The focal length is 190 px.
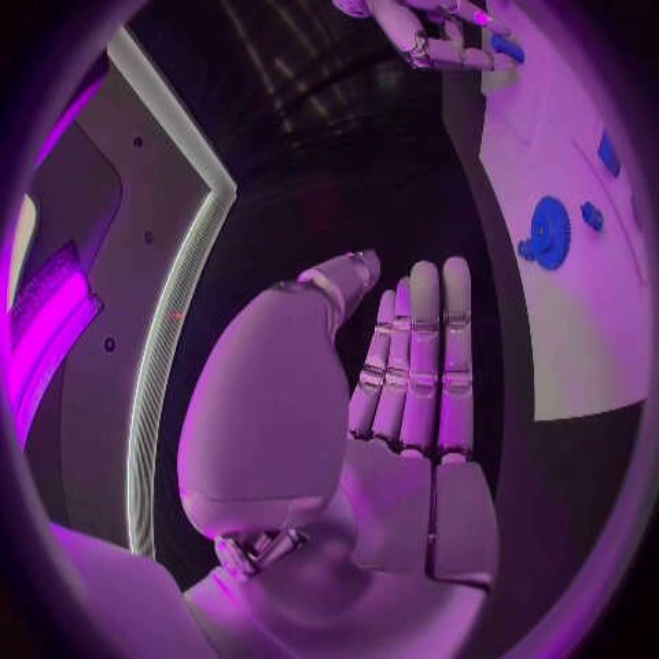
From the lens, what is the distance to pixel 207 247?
3.864 feet

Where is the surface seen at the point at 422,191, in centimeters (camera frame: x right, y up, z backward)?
(37.3, 45.2, -62.9)

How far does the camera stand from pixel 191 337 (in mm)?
1041

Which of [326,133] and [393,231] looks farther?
[326,133]

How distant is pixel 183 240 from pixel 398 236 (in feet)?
4.743

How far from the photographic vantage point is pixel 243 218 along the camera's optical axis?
1090mm

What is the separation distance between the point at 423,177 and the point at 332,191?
43.2 centimetres

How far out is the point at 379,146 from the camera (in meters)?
0.785

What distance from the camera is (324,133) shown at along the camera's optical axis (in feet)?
2.935

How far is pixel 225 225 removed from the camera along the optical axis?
3.878 ft

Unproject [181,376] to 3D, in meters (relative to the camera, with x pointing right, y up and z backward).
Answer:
(-1.025, -0.265, -1.008)

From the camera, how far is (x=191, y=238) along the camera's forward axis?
1078mm

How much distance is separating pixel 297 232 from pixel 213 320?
637mm

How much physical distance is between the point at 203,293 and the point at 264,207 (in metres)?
0.615

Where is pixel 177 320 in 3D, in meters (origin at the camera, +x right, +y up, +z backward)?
(-1.164, 0.049, -1.117)

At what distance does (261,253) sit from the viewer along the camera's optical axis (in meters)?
0.911

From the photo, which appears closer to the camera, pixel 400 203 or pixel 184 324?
pixel 400 203

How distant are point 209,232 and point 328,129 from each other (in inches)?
40.51

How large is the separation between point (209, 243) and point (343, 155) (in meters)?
1.080

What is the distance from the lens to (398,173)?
0.697 meters
